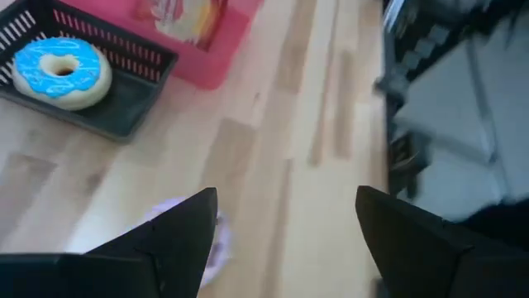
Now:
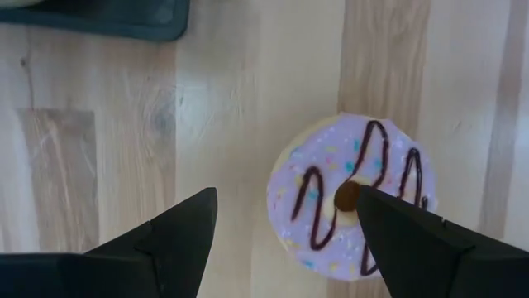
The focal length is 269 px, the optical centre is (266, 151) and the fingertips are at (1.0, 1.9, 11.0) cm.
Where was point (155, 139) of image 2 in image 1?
[84, 188]
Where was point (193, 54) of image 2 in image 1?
[128, 155]
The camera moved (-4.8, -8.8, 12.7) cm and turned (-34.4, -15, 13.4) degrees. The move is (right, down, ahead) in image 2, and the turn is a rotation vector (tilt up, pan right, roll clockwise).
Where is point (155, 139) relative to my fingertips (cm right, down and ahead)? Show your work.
Same point in image 1: (84, 188)
Lens distortion: small
Without the rotation = (84, 188) rotated by (34.4, 15, -13.4) degrees = (160, 56)
Parallax in y = 56 - 139 = -83 px
Pixels from centre = 56 - 151 = -95 px
Depth = (focal length × move down - pixels from centre × move ahead) / parallax = (269 × (-8.8) - (-95) × 12.7) / (-83) = (-2367.2 - (-1206.5)) / (-83) = -1160.7 / (-83) = 14.0 cm
Right of the camera = (x - centre x) × depth / focal length = (155 - 266) × 14.0 / 269 = -5.8 cm
Down from the camera = (y - centre y) × depth / focal length = (139 - 151) × 14.0 / 269 = -0.6 cm
From the fingertips = (right, down, depth) - fingertips = (-5.8, -0.6, 14.0) - (1.0, 1.9, 11.0) = (-6.8, -2.5, 3.0) cm
Between the fingers? no
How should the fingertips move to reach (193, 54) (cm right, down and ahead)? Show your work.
Same point in image 1: (128, 155)
Lens distortion: small
Without the rotation = (128, 155) rotated by (34.4, 15, -13.4) degrees = (181, 11)
Parallax in y = 11 - 54 = -43 px
Pixels from centre = 11 - 151 = -140 px
Depth = (focal length × move down - pixels from centre × move ahead) / parallax = (269 × (-8.8) - (-140) × 12.7) / (-43) = (-2367.2 - (-1778)) / (-43) = -589.2 / (-43) = 13.7 cm
Right of the camera = (x - centre x) × depth / focal length = (193 - 266) × 13.7 / 269 = -3.7 cm
Down from the camera = (y - centre y) × depth / focal length = (54 - 151) × 13.7 / 269 = -4.9 cm
From the fingertips = (right, down, depth) - fingertips = (-3.7, -4.9, 13.7) - (1.0, 1.9, 11.0) = (-4.7, -6.8, 2.7) cm
Between the fingers? no
